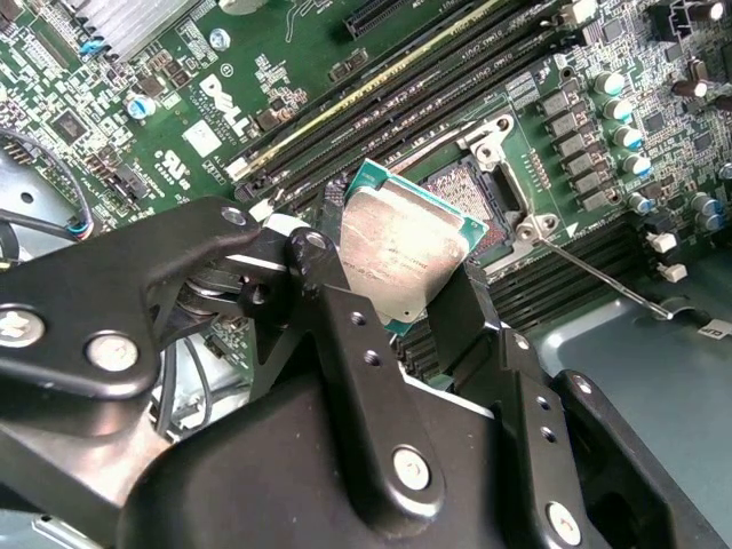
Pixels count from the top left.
the cpu at pixel (403, 245) distance to camera - 14.4 centimetres
range the cpu at pixel (403, 245) to the surface at (329, 378) - 7.3 centimetres
range to the surface at (253, 34) - 18.0 centimetres
the surface at (461, 305) z-depth - 13.9 centimetres
camera depth of the surface at (423, 161) - 20.5 centimetres
farther one between the surface at (507, 297) and the surface at (389, 357) - The surface at (507, 297)
